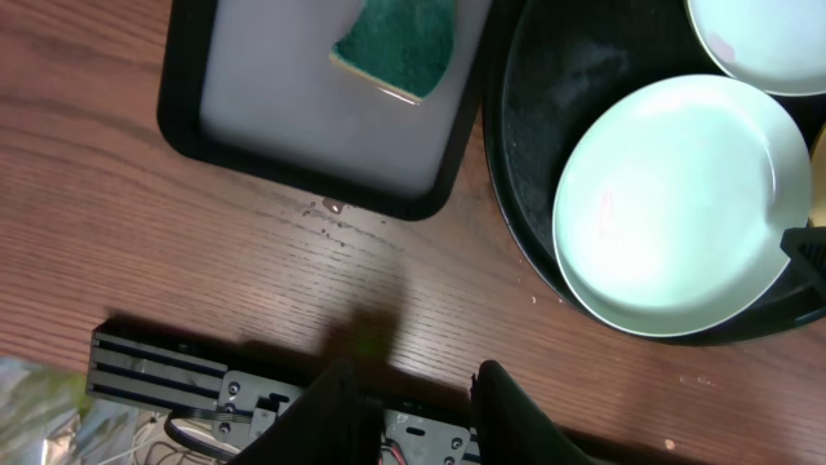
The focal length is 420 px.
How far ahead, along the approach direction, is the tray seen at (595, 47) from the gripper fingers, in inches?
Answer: The gripper's remaining advance to be level with the tray seen at (595, 47) is 9.3 in.
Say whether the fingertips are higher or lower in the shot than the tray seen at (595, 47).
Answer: In the shot, the fingertips appear lower than the tray seen at (595, 47).
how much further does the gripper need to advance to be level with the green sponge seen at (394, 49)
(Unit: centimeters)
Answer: The gripper's remaining advance to be level with the green sponge seen at (394, 49) is 20.4 cm.
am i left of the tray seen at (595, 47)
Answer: yes
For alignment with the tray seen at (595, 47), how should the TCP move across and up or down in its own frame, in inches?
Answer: The alignment correction needed for the tray seen at (595, 47) in the end effector's frame is 4.8 in right and 2.4 in up.
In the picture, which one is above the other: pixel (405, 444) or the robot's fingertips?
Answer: In the picture, the robot's fingertips are above pixel (405, 444).
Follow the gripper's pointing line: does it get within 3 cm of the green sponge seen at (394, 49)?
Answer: no
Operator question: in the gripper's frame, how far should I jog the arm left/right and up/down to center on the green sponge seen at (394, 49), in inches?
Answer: To center the green sponge seen at (394, 49) on the tool axis, the gripper moves 0.5 in left and 2.4 in up.
